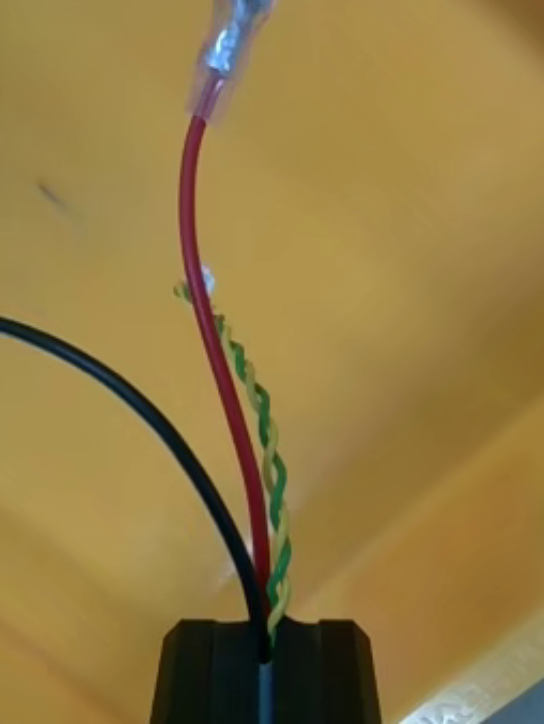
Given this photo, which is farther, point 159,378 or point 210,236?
point 159,378

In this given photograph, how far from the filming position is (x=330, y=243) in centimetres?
23.3

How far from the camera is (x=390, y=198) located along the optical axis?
8.85 inches

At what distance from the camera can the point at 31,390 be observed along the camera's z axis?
0.27m

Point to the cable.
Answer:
(189, 219)

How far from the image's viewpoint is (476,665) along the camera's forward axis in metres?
0.21

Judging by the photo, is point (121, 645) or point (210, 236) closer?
point (210, 236)

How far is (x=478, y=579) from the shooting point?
0.23 metres

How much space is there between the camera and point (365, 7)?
0.664 feet

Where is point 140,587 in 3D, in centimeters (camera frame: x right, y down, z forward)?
(-4.4, 7.4, 29.6)

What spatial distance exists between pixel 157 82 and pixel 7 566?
17.4 centimetres

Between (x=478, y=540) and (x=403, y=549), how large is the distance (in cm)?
3.3

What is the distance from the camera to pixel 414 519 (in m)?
0.27

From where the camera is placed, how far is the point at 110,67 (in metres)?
0.22

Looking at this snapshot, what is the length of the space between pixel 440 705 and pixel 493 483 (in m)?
0.06

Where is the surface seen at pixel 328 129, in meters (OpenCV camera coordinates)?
(0.015, -0.061, 0.218)
